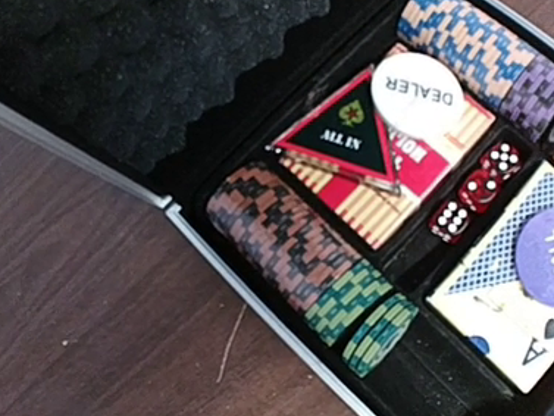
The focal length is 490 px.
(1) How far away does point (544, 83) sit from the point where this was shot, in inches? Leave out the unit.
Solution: 8.2
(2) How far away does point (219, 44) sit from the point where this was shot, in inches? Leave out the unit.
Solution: 7.8
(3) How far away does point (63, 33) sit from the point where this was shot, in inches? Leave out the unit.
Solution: 4.8
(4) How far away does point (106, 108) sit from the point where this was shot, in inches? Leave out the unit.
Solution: 6.5
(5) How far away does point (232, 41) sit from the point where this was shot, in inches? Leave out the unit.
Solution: 7.8
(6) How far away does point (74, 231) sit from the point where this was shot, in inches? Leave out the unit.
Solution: 11.4
